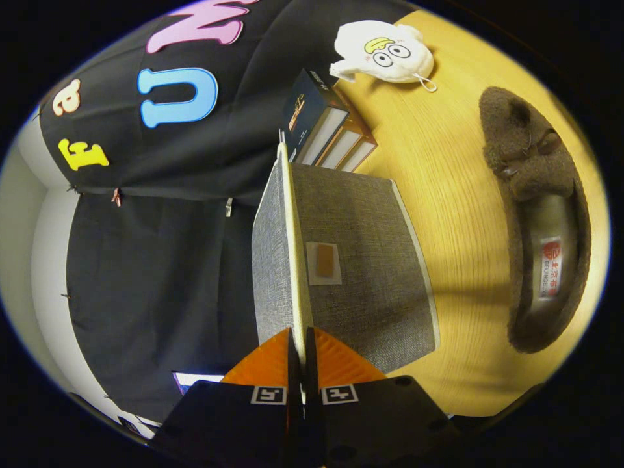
- If you measured from the camera, would pixel x=472, y=155 or the wooden table at x=448, y=162 be closer?
- Pixel x=472, y=155
- how far between pixel x=368, y=294 and the wooden table at x=448, y=162
Answer in cm.
- Roughly 20.1 centimeters
- Where along the depth axis is pixel x=368, y=294, counting from the camera in cm?
- Roughly 18.2 centimeters
- What's the depth of pixel x=386, y=382 in this frame in cm?
- Roughly 6.1 centimeters
- How far into the scene is pixel x=460, y=251, counting from the camera in cm?
- Roughly 19.6 centimeters
- Report the point-to-point distance between pixel x=472, y=155 and pixel x=460, y=251. Answer in cm.
- Roughly 12.7 centimeters
- what is distance of pixel x=164, y=192 to the camera
Answer in cm.
- Roughly 96.5 centimeters
- How far does pixel x=154, y=186 lie from the point of view of this shot in cm?
- Roughly 91.6 centimeters
